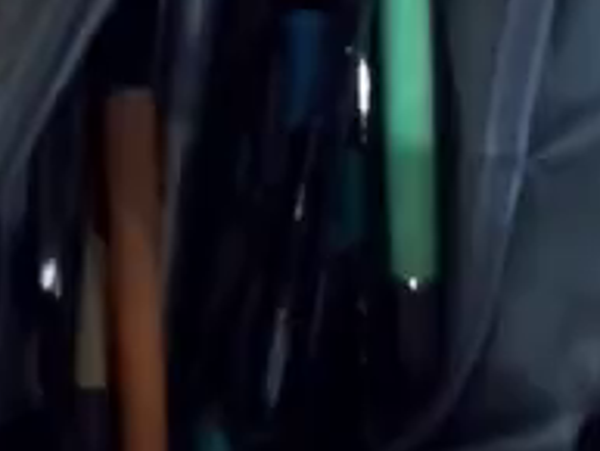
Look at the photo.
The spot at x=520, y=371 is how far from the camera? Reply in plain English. The spot at x=520, y=371 is at a depth of 8.9 inches.
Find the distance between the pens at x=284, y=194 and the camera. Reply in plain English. The depth at the pens at x=284, y=194 is 9.5 inches.
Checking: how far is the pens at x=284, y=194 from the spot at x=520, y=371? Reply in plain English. The actual distance between the pens at x=284, y=194 and the spot at x=520, y=371 is close to 2.3 inches.
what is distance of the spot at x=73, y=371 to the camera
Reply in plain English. The estimated depth of the spot at x=73, y=371 from the camera is 9.4 inches.
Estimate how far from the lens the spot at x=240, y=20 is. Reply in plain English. Looking through the camera, the spot at x=240, y=20 is about 8.9 inches away.
